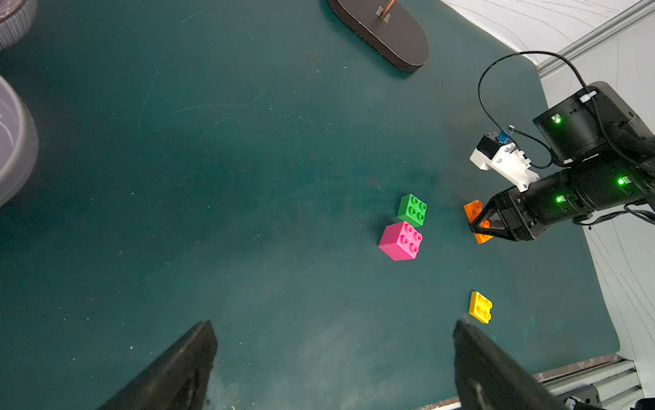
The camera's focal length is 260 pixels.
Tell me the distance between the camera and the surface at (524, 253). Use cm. 46.9 cm.
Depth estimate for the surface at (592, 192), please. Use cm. 28.5 cm.
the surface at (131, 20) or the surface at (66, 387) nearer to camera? The surface at (66, 387).
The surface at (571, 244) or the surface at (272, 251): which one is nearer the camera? The surface at (272, 251).
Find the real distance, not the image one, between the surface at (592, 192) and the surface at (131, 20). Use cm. 52.7 cm.
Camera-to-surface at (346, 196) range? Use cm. 33.4 cm.
